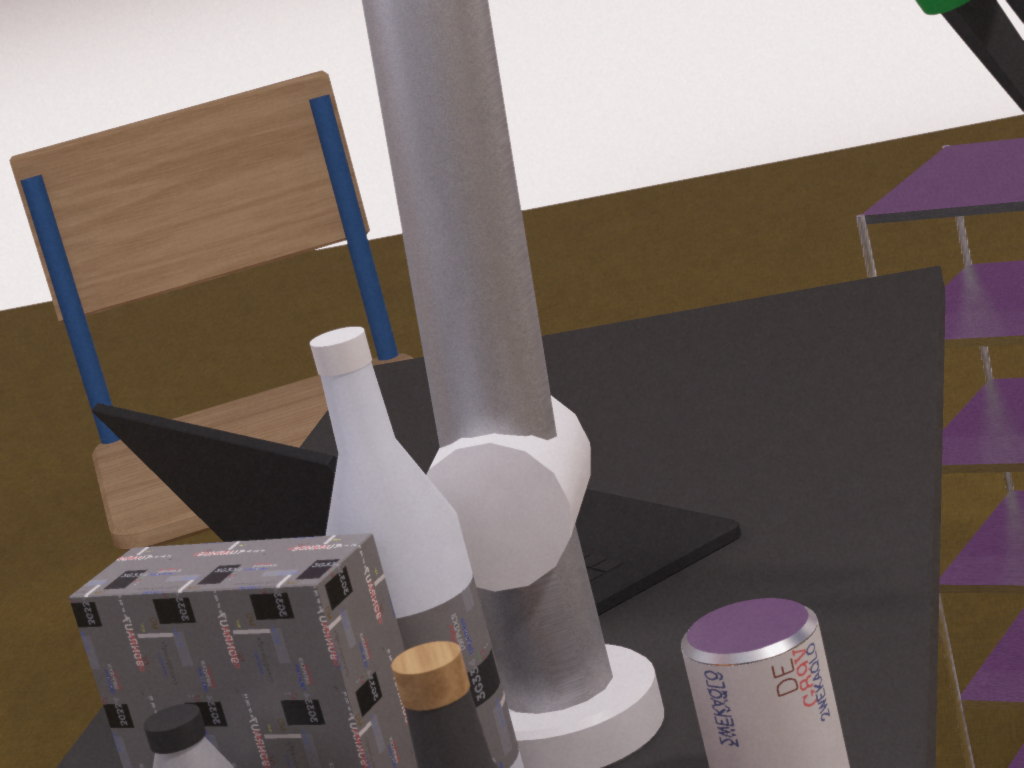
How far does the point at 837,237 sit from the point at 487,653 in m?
3.677

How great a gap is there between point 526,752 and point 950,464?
107.9 centimetres

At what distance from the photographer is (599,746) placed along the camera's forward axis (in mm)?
1323

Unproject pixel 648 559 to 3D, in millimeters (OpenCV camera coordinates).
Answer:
(96, 123, 1592)

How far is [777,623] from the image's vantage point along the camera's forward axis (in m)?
1.200

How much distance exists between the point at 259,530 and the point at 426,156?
1.578ft

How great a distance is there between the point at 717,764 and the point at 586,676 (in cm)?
14.9

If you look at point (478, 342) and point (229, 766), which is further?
point (478, 342)

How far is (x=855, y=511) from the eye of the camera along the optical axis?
1.617 meters

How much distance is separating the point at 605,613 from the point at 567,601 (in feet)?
0.746

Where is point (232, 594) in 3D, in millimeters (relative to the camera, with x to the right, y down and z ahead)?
(-145, 109, 1175)

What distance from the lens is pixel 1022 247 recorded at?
14.566 ft

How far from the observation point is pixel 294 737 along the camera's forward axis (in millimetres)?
1193

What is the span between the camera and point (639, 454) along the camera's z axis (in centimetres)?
184.3

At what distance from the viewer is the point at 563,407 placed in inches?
53.65

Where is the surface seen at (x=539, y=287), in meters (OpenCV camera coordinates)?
(0.061, -0.215, 5.038)

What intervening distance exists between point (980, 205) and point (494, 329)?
1.028 m

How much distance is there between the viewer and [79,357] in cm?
291.8

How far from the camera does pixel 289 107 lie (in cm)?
291.8
